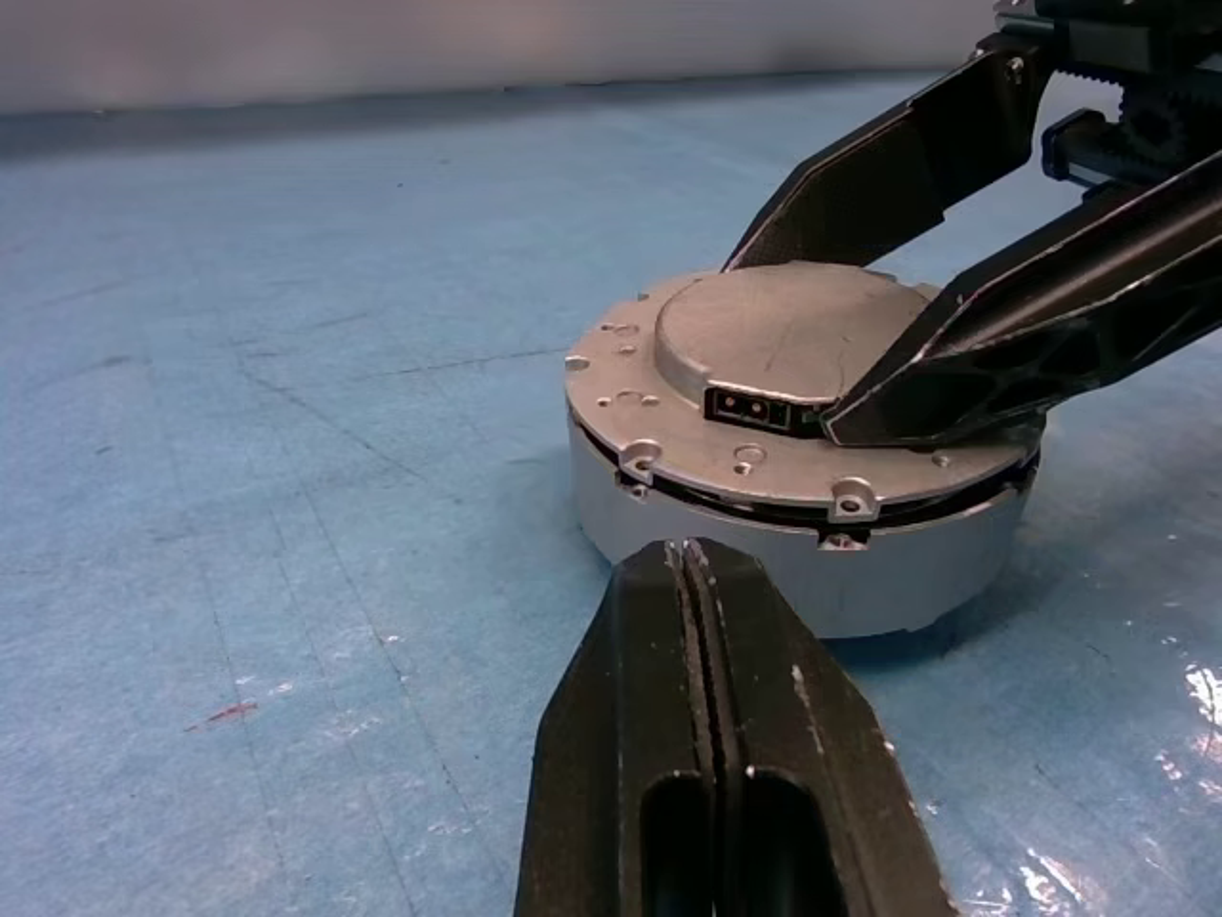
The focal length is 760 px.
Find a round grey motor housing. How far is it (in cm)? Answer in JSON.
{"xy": [875, 539], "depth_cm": 11.7}
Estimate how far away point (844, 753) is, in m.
0.062
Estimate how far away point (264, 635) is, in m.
0.138
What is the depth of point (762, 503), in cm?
11.8
